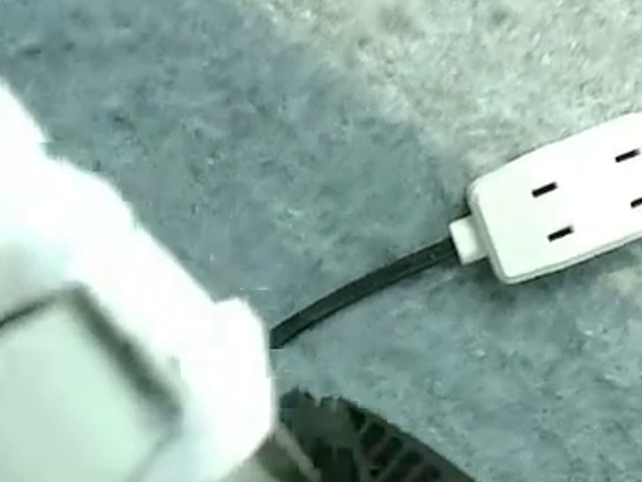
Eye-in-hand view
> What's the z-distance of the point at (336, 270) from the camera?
Looks like 0.231 m.
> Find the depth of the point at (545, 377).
The camera is 0.228 m from the point at (545, 377).
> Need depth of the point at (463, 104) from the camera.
About 0.227 m from the camera.
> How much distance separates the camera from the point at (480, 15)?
Roughly 0.226 m.
